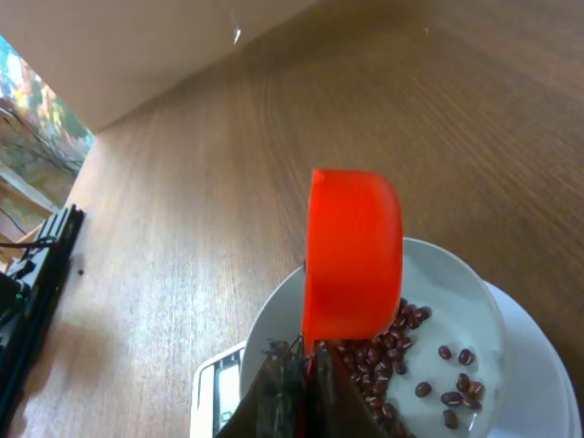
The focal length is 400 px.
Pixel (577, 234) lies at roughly 0.246 m from the camera.
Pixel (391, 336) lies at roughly 0.209 m from the camera.
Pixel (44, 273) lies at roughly 0.510 m from the camera.
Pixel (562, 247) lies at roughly 0.245 m from the camera.
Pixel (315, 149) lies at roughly 0.454 m from the camera.
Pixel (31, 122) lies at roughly 2.379 m from the camera.
